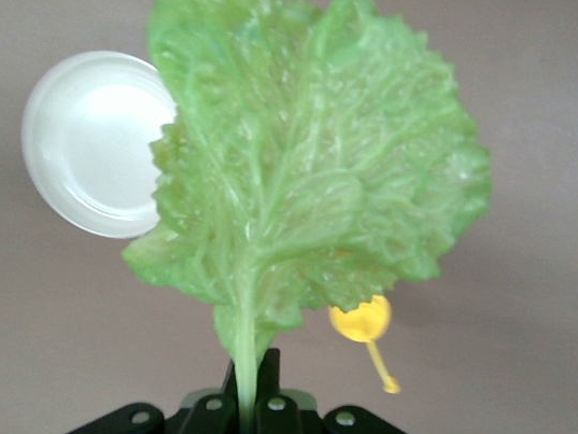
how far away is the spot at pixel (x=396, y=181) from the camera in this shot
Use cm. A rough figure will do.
12 cm.
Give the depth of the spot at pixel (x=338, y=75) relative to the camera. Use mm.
111 mm.
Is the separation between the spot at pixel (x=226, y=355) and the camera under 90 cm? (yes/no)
Yes.
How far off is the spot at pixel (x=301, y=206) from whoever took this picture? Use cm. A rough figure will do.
12 cm.
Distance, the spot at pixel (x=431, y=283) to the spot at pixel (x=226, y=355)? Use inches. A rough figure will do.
10 in.
